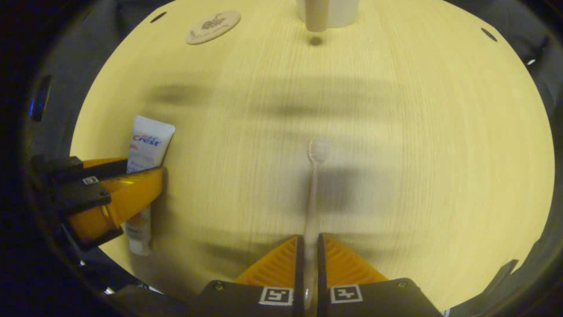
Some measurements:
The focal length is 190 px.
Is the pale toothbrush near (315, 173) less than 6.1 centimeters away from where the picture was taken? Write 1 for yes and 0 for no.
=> 0
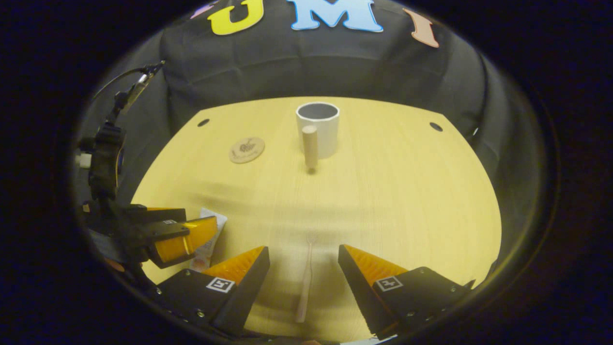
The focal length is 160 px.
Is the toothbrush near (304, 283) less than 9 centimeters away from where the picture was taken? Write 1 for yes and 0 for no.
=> 0
